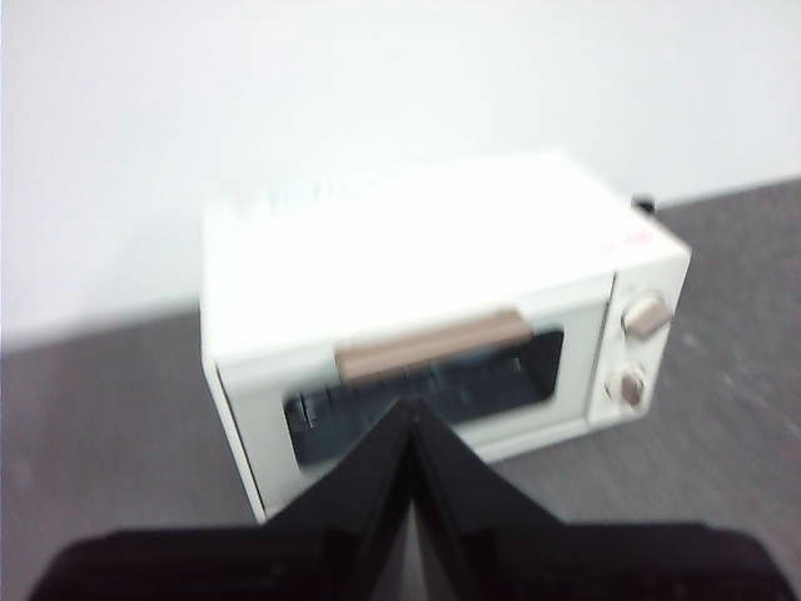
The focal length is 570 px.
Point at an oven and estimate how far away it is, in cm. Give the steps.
Pixel: (438, 319)
Edge pixels: (204, 372), (690, 249)
Size in pixels = √((690 - 204)² + (372 - 249)²) = 501 px
Actual size ≈ 35.9 cm
Distance = focal length · actual size / size in pixels = 570 · 35.9 / 501 = 40.8 cm
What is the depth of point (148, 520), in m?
0.499
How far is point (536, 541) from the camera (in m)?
0.055
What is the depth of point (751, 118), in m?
0.880
